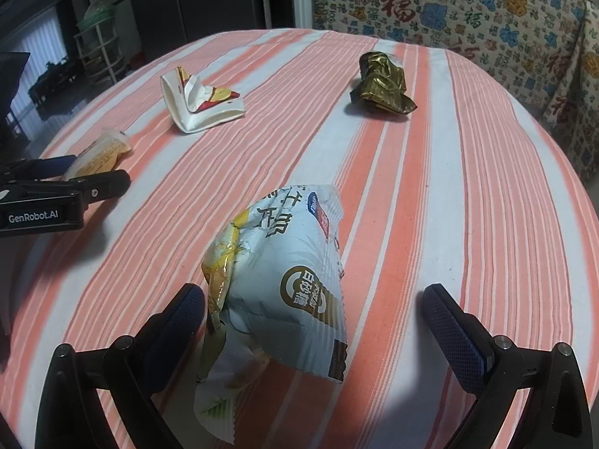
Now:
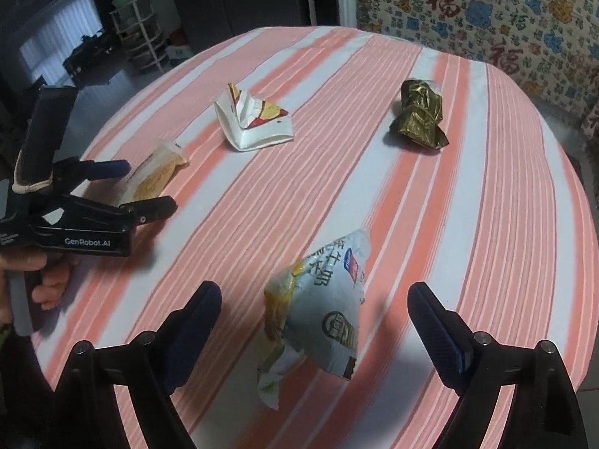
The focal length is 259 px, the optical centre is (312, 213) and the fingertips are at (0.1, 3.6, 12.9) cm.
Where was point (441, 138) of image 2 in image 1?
[408, 103]
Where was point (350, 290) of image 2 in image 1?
[321, 243]
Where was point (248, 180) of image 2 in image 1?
[194, 158]
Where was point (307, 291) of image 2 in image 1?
[257, 252]
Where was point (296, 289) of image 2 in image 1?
[242, 253]
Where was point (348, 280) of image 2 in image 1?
[316, 228]
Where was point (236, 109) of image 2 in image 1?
[184, 90]
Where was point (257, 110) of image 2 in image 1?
[207, 95]
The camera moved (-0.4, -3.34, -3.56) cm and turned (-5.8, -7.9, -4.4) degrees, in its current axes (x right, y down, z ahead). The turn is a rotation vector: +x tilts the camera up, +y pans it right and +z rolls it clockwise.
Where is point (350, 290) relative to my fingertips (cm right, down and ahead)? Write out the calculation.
Same point in image 1: (321, 243)
Lens distortion: small
With the camera's turn undone = (321, 243) rotated by (5.8, 7.9, 4.4) degrees = (356, 219)
Disparity in y = 219 - 290 = -71 px
Pixels from centre = 219 - 213 = 6 px
Depth = (focal length * move down - pixels from centre * move ahead) / disparity = (259 * (-3.34) - 6 * (-3.56)) / (-71) = (-865.06 - (-21.36)) / (-71) = -843.7 / (-71) = 11.9 cm
Right of the camera ≈ 1.8 cm
Down from the camera ≈ 3.7 cm
Offset = (right, down, depth) - fingertips = (1.8, 3.7, 11.9) - (0.1, 3.6, 12.9) = (1.7, 0.1, -1.0) cm
Between the fingers? yes
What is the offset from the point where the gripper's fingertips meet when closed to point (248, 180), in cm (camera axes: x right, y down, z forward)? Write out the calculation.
Same point in image 1: (194, 158)
Lens distortion: too large to triangulate
Estimated depth ≈ 20.4 cm
Right of the camera = (x - centre x) * depth / focal length = (248 - 312) * 20.4 / 259 = -5.0 cm
Down from the camera = (y - centre y) * depth / focal length = (180 - 213) * 20.4 / 259 = -2.6 cm
Offset = (right, down, depth) - fingertips = (-5.0, -2.6, 20.4) - (0.1, 3.6, 12.9) = (-5.1, -6.2, 7.5) cm
Between the fingers? no
